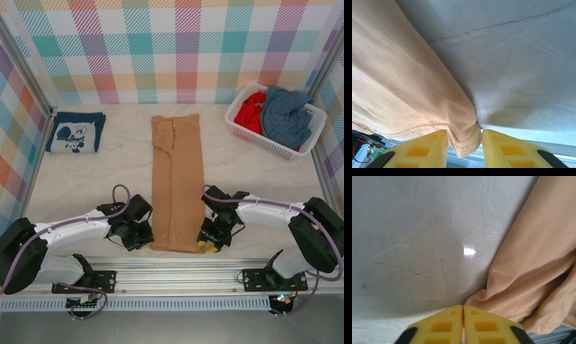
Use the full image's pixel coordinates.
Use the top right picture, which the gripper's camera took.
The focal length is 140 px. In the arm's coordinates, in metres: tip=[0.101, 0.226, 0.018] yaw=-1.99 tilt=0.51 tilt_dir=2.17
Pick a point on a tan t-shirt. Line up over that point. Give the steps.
Tan t-shirt: pixel (404, 87)
Where the gripper would land: (464, 136)
Error right in the image: about -0.035 m
Error up in the image: about 0.035 m
Image right, in the arm's axes = (cos(yaw), sin(yaw)) = (cos(-1.99), sin(-1.99)) = (-0.407, -0.913)
Image up, in the arm's axes = (-sin(yaw), cos(yaw)) = (0.913, -0.407)
Move = error right * image right + error up * image up = -0.035 * (-0.407, -0.913) + 0.035 * (0.913, -0.407) = (0.046, 0.018) m
Goal = tip + move = (0.101, 0.226) + (0.046, 0.018) = (0.147, 0.244) m
Length of the move = sqrt(0.046^2 + 0.018^2) = 0.049 m
Lined up already (within 0.02 m)? 0.049 >= 0.02, so no
